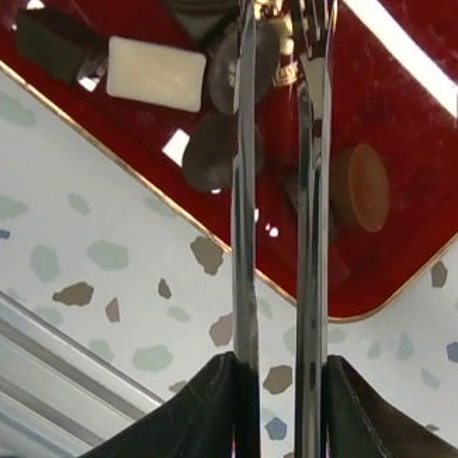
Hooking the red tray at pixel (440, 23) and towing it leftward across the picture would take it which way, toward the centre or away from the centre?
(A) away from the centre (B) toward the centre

B

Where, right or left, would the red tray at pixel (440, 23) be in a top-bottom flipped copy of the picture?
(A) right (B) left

A

